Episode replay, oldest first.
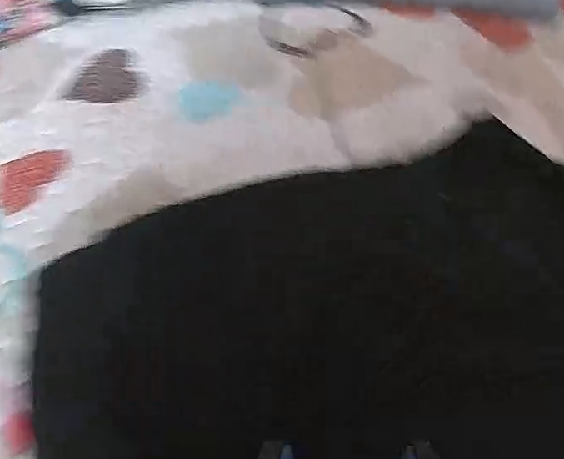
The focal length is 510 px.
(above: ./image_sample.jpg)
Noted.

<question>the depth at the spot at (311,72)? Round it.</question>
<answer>41cm</answer>
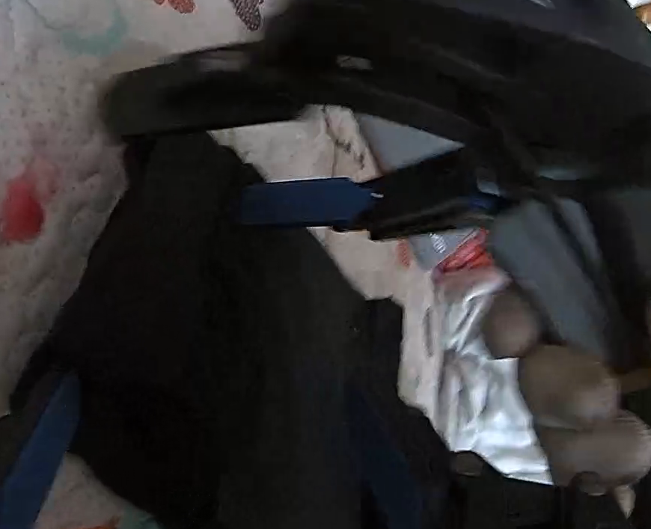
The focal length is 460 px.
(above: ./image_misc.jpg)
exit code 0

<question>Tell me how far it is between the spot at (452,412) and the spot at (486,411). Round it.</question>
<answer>8cm</answer>
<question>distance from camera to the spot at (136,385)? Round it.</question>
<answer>12cm</answer>
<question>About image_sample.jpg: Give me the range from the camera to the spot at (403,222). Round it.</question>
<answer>27cm</answer>
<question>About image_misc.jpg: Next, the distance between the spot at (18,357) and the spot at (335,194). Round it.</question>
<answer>13cm</answer>
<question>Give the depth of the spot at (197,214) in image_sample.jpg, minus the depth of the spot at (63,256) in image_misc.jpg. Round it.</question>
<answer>15cm</answer>
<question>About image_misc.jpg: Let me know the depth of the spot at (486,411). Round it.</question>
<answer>76cm</answer>
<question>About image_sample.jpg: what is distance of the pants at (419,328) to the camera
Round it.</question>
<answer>23cm</answer>
